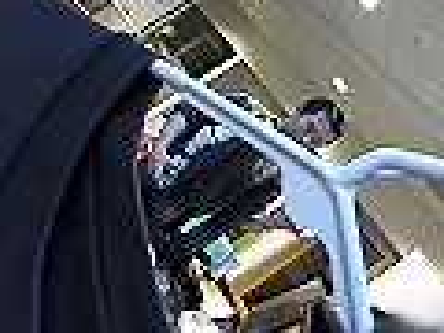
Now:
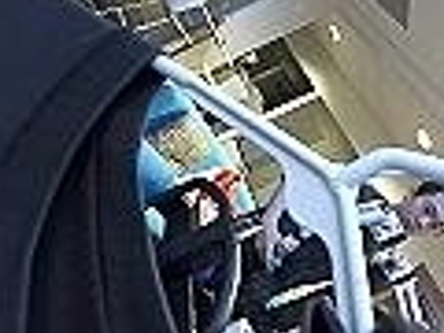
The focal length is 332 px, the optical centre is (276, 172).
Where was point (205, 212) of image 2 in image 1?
hidden
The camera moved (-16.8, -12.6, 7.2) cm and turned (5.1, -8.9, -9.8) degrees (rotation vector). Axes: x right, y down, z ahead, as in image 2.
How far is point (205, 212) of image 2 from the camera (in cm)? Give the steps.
In image 1: hidden, so can't triangulate
Estimated depth ≈ 92.1 cm
